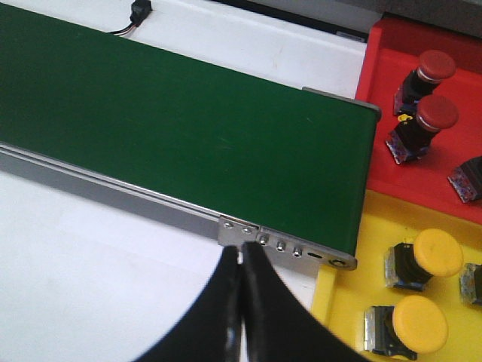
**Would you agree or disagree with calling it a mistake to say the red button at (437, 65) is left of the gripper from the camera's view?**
agree

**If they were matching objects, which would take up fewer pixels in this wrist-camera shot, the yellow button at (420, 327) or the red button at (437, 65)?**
the red button

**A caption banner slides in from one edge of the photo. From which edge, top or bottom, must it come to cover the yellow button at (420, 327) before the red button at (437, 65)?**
bottom

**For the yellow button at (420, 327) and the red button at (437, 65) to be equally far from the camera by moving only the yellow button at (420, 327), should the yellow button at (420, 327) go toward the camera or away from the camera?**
away from the camera

